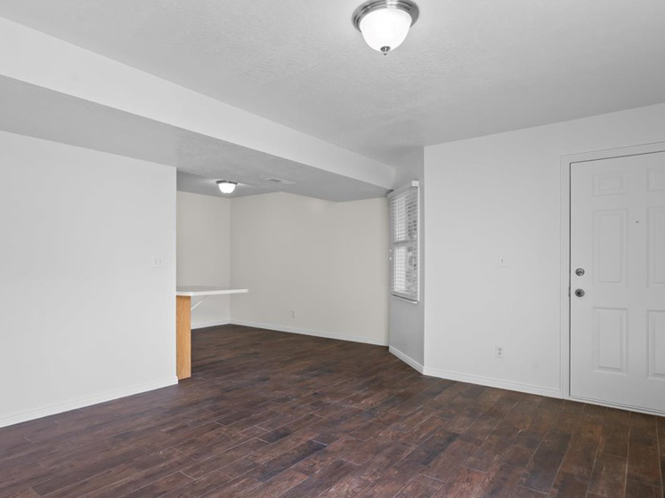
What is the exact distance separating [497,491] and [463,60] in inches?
99.9

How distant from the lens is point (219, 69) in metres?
2.75

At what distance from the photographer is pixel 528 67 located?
285 centimetres

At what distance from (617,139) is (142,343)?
4666mm

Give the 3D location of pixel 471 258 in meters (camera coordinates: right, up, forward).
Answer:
(1.41, -0.10, 4.42)

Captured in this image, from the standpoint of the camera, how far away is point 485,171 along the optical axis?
172 inches

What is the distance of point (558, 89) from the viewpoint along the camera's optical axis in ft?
10.6

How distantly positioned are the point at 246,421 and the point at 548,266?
304 cm

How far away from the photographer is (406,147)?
4.72 meters

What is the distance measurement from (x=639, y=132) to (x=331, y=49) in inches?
110

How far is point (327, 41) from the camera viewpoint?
245cm

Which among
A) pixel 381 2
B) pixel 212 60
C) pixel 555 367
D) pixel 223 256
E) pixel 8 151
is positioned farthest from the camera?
pixel 223 256

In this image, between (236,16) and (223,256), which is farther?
(223,256)

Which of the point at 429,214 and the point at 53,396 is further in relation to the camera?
the point at 429,214

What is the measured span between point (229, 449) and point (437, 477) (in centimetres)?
134

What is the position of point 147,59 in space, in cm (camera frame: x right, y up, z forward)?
(-114, 116, 258)

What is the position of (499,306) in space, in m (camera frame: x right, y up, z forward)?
(1.64, -0.57, 4.26)

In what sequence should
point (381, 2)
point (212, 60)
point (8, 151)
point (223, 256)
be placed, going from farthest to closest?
point (223, 256), point (8, 151), point (212, 60), point (381, 2)

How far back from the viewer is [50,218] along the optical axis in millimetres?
3355

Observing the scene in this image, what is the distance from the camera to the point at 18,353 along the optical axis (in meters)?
3.13

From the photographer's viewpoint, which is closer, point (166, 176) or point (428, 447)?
point (428, 447)

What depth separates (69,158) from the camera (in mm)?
3484

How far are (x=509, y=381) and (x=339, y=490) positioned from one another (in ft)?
8.35
